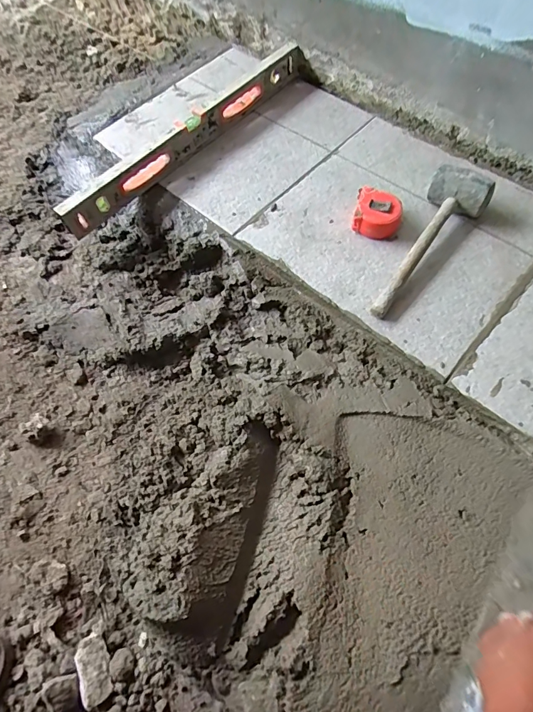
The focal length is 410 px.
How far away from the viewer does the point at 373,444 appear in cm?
52.9

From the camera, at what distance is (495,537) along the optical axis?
0.47m

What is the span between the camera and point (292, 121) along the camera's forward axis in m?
0.81

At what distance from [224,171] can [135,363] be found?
15.59 inches

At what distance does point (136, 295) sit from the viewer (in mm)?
718

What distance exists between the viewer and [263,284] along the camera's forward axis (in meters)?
0.66

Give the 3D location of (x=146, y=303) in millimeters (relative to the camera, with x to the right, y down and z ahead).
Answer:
(-208, -91, 707)

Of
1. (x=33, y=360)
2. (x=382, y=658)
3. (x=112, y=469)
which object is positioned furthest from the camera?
(x=33, y=360)

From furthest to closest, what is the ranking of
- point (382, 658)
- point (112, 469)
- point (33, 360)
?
point (33, 360), point (112, 469), point (382, 658)

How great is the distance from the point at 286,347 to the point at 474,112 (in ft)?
1.70

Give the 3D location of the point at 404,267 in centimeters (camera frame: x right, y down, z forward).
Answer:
(20.5, -13.1, 60.8)

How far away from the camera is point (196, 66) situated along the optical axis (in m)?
0.97

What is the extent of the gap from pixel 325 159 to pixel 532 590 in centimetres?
72.3

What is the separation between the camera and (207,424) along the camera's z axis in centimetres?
54.2

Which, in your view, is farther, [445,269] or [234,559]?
[445,269]

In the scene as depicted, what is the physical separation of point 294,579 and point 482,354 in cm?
38.4

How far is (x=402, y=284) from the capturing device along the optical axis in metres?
0.61

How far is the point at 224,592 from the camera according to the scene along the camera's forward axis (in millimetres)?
460

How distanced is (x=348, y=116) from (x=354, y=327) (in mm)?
495

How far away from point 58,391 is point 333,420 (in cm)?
44.6

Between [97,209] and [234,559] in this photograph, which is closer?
[234,559]

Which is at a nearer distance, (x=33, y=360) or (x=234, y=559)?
(x=234, y=559)

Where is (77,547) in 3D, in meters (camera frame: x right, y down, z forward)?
(-0.261, 0.263, 0.564)
